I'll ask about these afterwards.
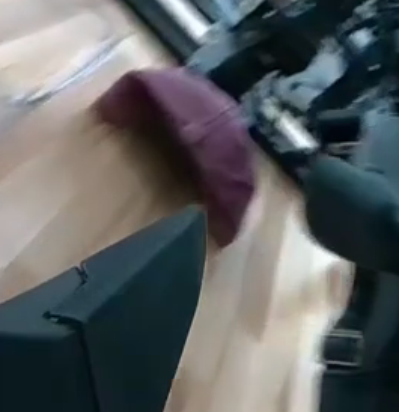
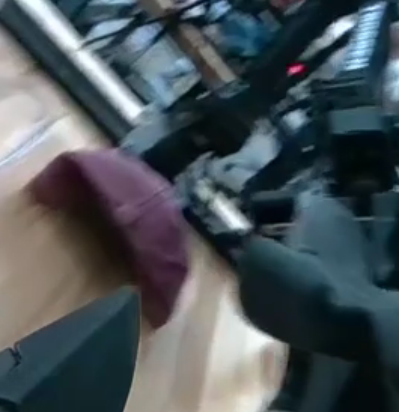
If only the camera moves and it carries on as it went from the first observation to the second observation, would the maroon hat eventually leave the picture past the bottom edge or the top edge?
the bottom edge

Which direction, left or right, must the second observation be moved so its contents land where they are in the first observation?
right

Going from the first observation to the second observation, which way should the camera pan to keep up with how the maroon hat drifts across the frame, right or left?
left

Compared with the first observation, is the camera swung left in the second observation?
no

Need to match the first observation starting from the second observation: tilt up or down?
down

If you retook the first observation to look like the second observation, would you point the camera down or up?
up

